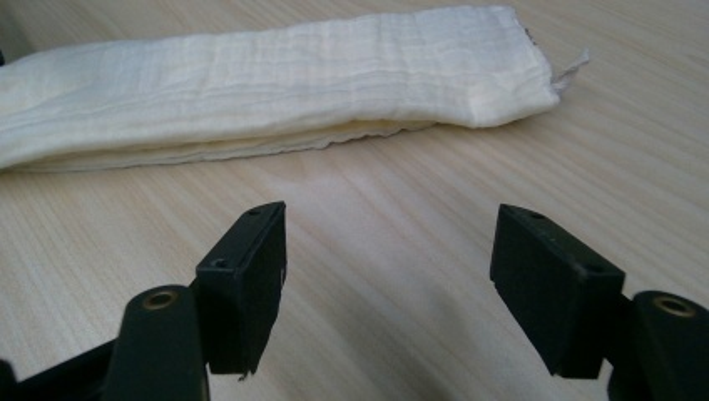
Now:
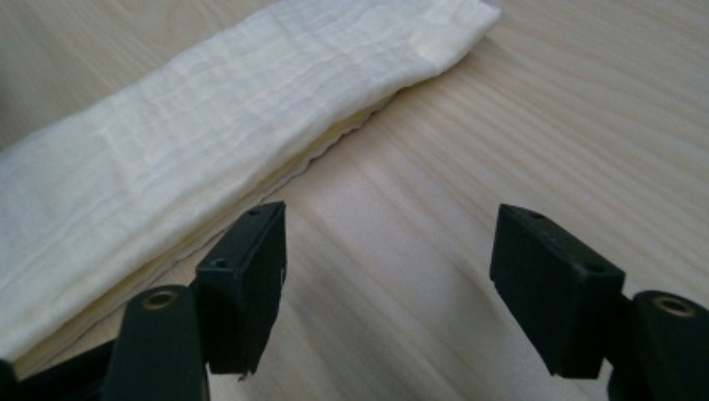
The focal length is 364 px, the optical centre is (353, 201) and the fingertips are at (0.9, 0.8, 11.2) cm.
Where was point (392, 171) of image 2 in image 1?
[384, 186]
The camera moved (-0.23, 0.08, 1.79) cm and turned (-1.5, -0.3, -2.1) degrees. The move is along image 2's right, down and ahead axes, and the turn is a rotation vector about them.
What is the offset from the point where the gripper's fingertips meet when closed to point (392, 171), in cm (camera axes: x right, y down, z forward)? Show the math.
In image 1: (384, 186)
Lens distortion: small, but the point shifts too little to triangulate reliably
Depth ≈ 13.4 cm
Right of the camera = (x − centre x) × depth / focal length = (392 − 353) × 13.4 / 364 = 1.4 cm
Down from the camera = (y − centre y) × depth / focal length = (171 − 201) × 13.4 / 364 = -1.1 cm
Offset = (right, down, depth) − fingertips = (1.4, -1.1, 13.4) − (0.9, 0.8, 11.2) = (0.5, -1.9, 2.2) cm
Between the fingers? no
